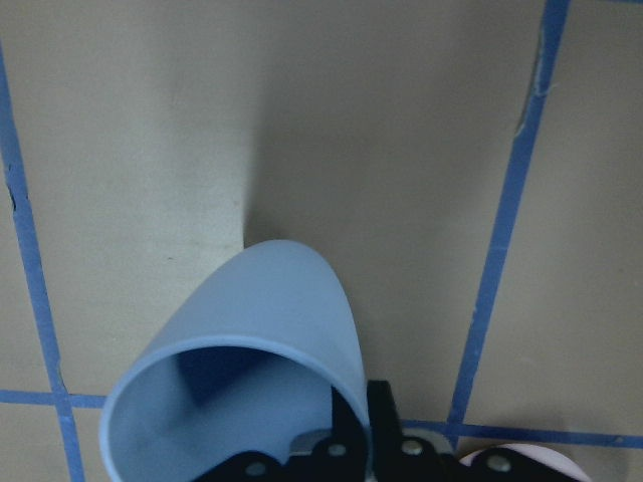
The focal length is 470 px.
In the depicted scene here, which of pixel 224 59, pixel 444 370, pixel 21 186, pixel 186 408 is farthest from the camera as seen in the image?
pixel 444 370

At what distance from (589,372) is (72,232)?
0.950ft

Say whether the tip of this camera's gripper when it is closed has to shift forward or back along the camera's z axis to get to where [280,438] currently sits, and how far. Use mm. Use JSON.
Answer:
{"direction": "forward", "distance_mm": 25}

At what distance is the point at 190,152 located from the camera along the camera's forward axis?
0.219 meters

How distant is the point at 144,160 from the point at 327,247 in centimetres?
9.8

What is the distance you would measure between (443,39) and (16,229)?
0.226 metres

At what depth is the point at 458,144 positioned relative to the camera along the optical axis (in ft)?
0.698

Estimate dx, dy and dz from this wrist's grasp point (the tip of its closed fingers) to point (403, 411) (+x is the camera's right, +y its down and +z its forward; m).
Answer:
(0.035, 0.043, 0.118)

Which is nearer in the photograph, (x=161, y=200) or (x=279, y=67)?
(x=279, y=67)

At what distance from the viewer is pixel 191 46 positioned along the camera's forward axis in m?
0.200

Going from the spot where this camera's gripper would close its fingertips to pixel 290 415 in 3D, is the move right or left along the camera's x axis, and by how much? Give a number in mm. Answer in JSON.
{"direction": "left", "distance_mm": 26}

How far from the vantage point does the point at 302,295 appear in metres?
0.165

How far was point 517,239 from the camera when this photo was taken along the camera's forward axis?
0.759ft

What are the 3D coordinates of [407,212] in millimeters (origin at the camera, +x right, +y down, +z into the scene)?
(41, -15, 227)

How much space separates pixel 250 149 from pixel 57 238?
0.372 ft

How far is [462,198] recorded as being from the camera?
0.223 m

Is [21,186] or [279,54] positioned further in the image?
[21,186]

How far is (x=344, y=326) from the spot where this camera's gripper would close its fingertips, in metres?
0.030

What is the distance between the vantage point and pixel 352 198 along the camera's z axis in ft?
0.740

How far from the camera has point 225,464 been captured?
4.21 inches

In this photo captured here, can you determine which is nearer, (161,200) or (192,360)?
(192,360)

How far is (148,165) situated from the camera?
222 millimetres

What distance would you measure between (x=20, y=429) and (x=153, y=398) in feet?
0.651

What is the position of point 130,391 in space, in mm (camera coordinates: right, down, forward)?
(-59, 45, 141)

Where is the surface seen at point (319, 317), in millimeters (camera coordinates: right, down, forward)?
(-1, 25, 156)

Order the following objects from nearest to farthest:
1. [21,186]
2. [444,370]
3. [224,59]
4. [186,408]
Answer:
[186,408] → [224,59] → [21,186] → [444,370]

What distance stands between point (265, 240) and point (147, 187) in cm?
6.3
